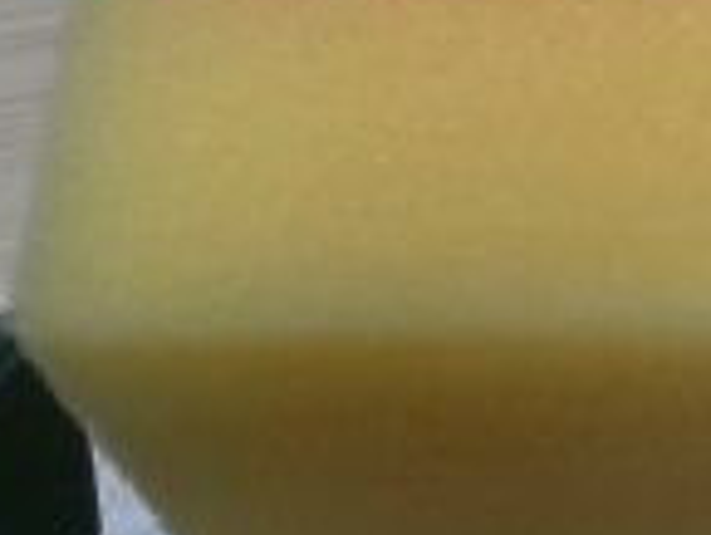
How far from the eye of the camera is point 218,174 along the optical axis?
0.181ft

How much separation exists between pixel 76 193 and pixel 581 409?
0.029 meters

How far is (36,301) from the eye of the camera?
54 millimetres

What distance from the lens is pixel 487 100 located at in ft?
0.181

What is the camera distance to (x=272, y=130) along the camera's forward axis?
56 mm

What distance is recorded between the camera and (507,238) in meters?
0.052

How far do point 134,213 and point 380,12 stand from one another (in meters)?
0.017

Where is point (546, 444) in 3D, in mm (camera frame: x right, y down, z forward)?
(11, 10, 60)

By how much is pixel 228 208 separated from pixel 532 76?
0.056ft

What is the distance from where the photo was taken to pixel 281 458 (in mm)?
63

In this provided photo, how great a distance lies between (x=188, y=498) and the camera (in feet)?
0.228

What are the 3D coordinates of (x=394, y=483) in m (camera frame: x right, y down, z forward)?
(0.003, 0.013, 0.066)

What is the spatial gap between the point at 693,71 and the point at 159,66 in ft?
0.093

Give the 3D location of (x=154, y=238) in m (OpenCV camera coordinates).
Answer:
(-0.010, -0.001, 0.054)

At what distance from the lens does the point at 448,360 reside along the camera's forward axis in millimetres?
53

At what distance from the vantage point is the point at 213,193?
55mm

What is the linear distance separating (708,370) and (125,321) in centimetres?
2.9
